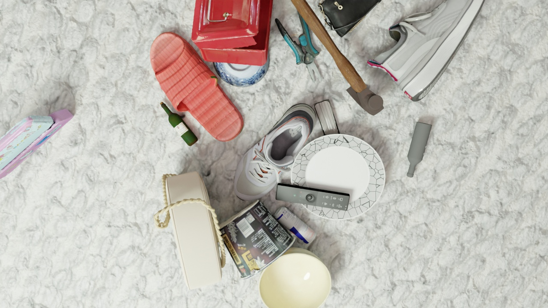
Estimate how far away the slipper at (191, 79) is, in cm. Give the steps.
Opposite edges: (158, 36), (227, 141)
Real size across the line of sight ≈ 24.8 cm
Size in pixels = √((227 − 158)² + (141 − 36)²) = 126 px
Focal length ≈ 390 px
Distance = focal length × real size ÷ size in pixels = 390 × 24.8 ÷ 126 = 76.8 cm
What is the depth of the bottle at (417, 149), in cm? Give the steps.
Opposite edges: (424, 123), (409, 177)
Real size across the line of sight ≈ 11.4 cm
Size in pixels = √((424 − 409)² + (177 − 123)²) = 56 px
Distance = focal length × real size ÷ size in pixels = 390 × 11.4 ÷ 56 = 79.4 cm
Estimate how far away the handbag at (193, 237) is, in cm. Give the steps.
Opposite edges: (166, 173), (211, 284)
Real size across the line of sight ≈ 22.8 cm
Size in pixels = √((211 − 166)² + (284 − 173)²) = 120 px
Distance = focal length × real size ÷ size in pixels = 390 × 22.8 ÷ 120 = 74.1 cm
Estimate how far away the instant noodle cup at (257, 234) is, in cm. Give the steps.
Opposite edges: (239, 273), (294, 236)
Real size across the line of sight ≈ 13.2 cm
Size in pixels = √((294 − 239)² + (273 − 236)²) = 66 px
Distance = focal length × real size ÷ size in pixels = 390 × 13.2 ÷ 66 = 78.0 cm
